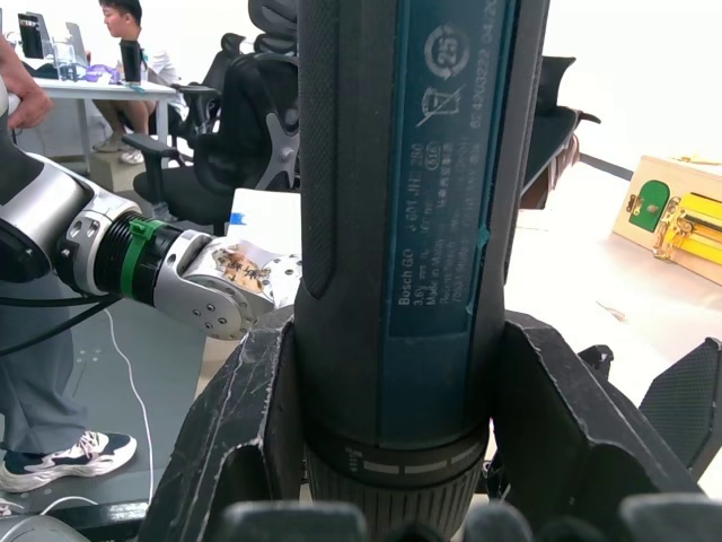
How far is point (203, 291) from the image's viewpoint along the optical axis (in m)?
0.270

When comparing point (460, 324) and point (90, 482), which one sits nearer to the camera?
point (460, 324)

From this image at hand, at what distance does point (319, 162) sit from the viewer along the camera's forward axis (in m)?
0.063

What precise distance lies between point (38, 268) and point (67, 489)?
38.34 inches

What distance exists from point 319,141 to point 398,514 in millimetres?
66

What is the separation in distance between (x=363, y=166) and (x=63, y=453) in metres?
1.177

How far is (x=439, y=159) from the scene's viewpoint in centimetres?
5.9

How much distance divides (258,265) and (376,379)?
224 millimetres

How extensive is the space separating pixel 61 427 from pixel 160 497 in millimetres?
1104

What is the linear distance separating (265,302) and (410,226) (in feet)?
0.723

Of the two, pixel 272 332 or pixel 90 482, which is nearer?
pixel 272 332

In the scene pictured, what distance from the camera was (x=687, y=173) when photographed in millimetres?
619

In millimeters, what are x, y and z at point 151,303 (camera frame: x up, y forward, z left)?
(-21, 280, 134)

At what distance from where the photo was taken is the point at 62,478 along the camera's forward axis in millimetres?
986

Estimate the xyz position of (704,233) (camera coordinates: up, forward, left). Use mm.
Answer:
(50, 586, -455)

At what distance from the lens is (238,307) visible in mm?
274

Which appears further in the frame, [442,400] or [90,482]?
[90,482]

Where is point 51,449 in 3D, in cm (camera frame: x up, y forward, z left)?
(-38.1, 93.1, 66.3)

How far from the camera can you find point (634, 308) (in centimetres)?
48.1

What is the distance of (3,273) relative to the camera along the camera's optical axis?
0.845 feet

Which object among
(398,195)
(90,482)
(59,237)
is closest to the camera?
(398,195)

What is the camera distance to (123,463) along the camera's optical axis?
1025mm

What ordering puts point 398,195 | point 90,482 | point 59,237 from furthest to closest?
point 90,482 → point 59,237 → point 398,195
